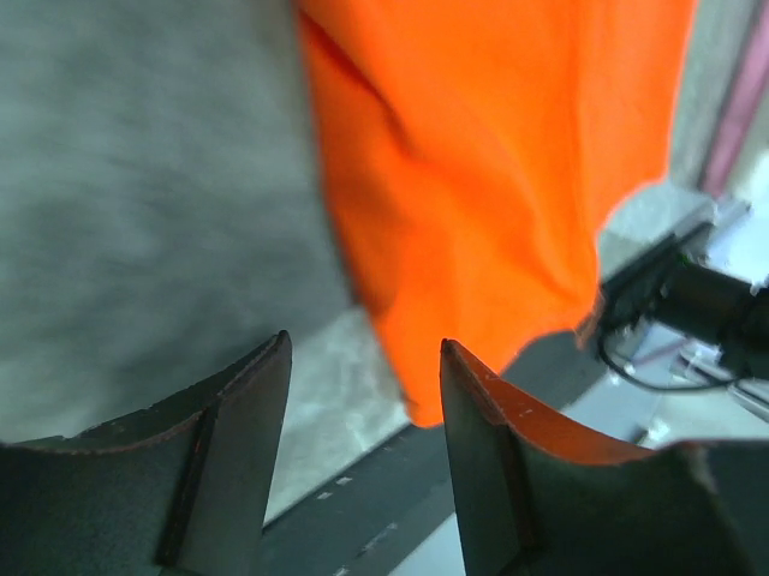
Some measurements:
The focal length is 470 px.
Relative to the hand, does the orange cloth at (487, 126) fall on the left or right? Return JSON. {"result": "right"}
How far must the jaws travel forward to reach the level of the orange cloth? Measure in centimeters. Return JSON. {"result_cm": 6.0}
